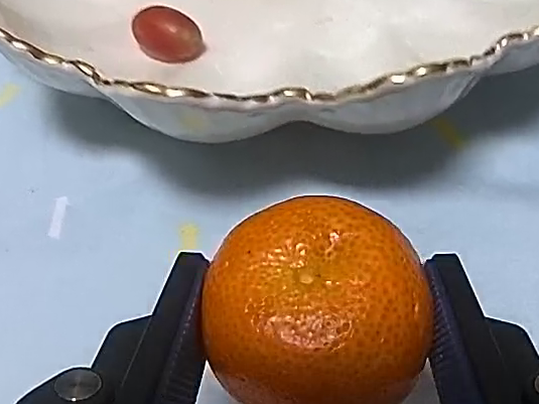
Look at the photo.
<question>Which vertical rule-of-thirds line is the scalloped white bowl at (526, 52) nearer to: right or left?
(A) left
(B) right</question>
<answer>(B) right</answer>
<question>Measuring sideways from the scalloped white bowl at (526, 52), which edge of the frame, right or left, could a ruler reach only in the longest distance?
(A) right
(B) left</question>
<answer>(B) left</answer>
